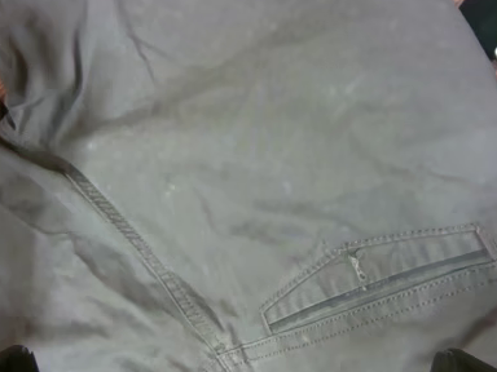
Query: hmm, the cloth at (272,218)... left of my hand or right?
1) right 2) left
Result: 1) right
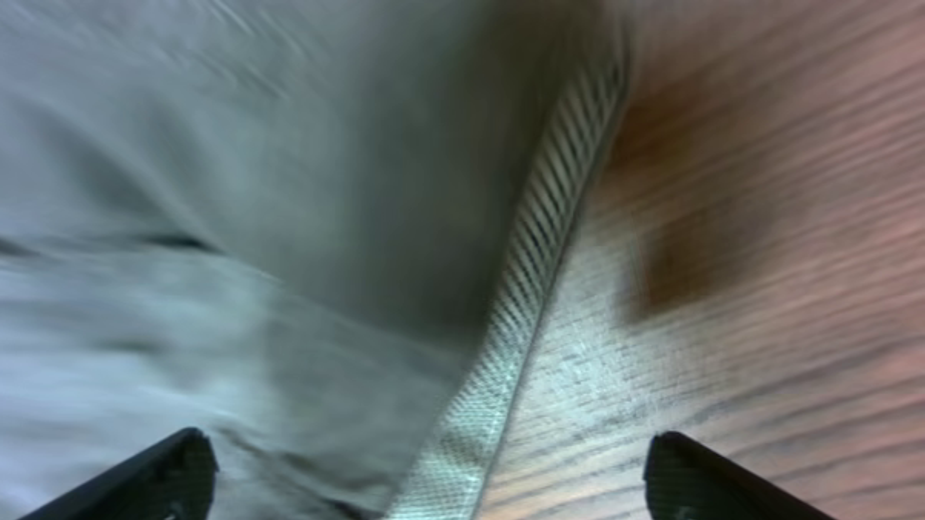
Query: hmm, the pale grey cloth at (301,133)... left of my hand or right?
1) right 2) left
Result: 2) left
